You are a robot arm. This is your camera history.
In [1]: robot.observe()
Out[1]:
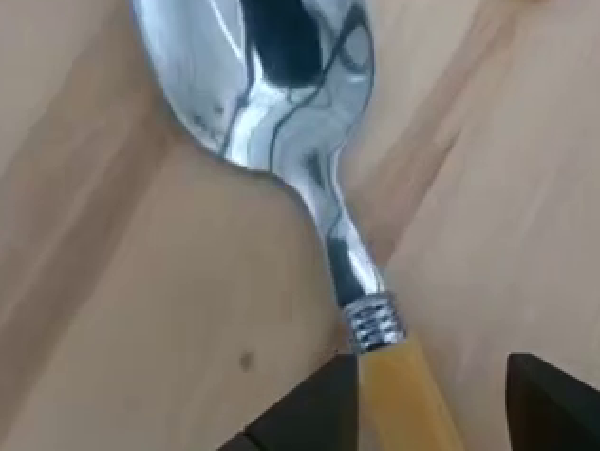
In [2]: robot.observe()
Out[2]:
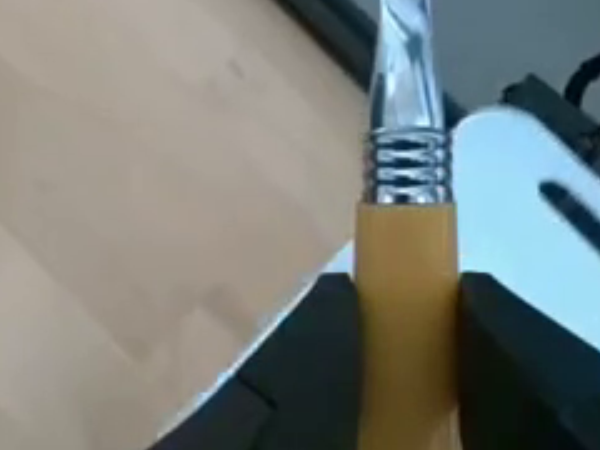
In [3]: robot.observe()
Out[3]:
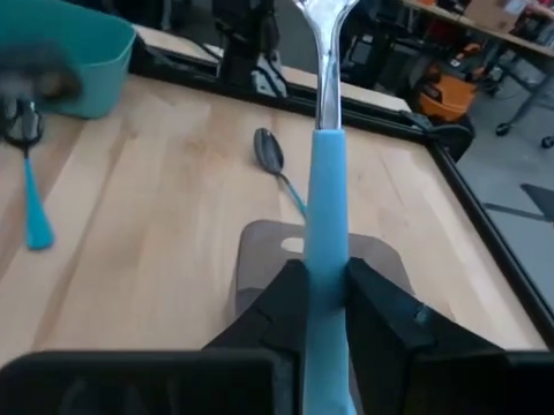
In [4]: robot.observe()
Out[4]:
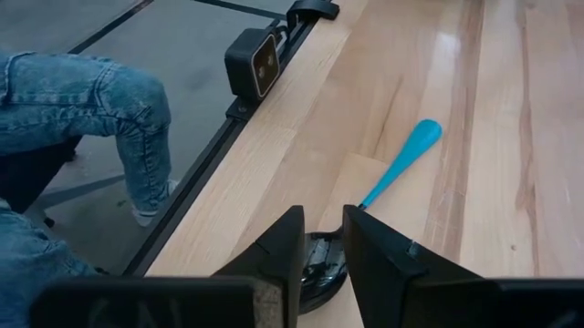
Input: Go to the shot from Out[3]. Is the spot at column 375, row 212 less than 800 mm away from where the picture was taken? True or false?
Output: true
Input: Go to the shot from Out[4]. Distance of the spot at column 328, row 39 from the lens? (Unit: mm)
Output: 335 mm.
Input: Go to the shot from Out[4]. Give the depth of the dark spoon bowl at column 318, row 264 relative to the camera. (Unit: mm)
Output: It's about 168 mm away.
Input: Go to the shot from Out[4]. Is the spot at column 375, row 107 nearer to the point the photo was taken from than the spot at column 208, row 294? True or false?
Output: false
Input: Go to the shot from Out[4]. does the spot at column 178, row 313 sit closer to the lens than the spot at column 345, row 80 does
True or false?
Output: true
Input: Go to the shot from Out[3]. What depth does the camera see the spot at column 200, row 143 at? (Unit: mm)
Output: It's roughly 483 mm from the lens.
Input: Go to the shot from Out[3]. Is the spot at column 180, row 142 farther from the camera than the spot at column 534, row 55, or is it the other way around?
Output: Looks like the spot at column 534, row 55.
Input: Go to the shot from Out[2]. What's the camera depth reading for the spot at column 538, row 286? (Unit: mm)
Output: About 327 mm.
